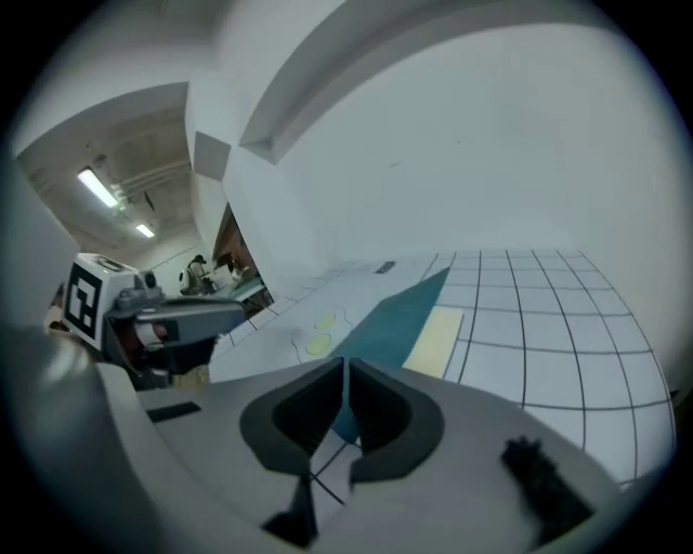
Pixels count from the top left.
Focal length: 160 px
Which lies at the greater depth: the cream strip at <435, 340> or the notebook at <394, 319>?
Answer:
notebook
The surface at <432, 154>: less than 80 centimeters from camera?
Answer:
yes
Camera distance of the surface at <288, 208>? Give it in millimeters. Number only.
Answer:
754
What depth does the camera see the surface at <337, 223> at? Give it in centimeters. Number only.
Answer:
64.2
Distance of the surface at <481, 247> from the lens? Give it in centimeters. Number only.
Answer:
36.1
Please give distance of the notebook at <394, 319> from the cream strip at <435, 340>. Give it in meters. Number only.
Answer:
0.074
